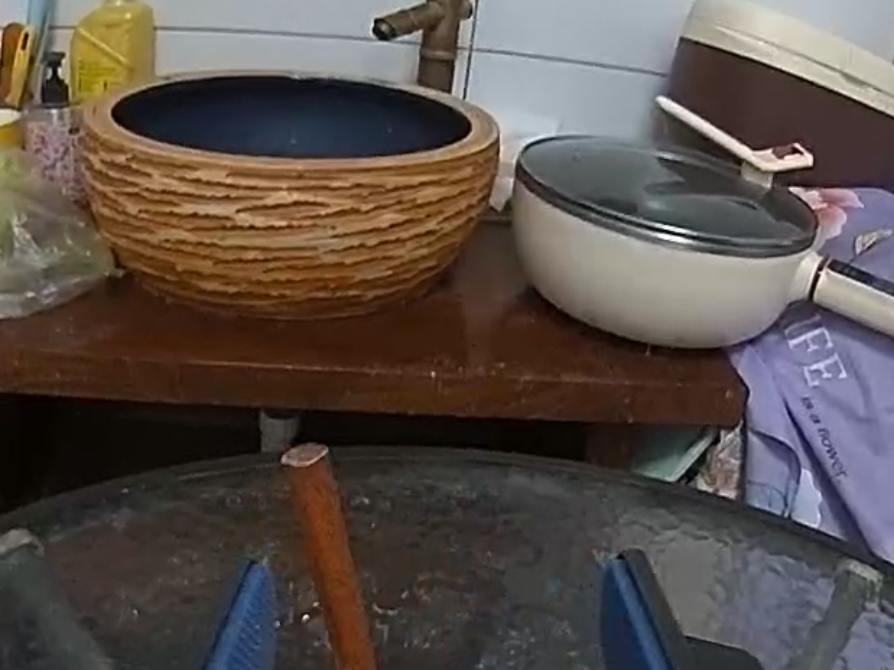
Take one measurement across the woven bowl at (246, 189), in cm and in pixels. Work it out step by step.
True size: about 33.3 cm
Edges: (86, 179), (479, 211)
Apparent size = sqrt((479 - 86)^2 + (211 - 179)^2) = 394 px
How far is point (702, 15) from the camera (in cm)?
90.9
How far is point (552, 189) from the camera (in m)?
0.722
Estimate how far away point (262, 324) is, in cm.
71.7
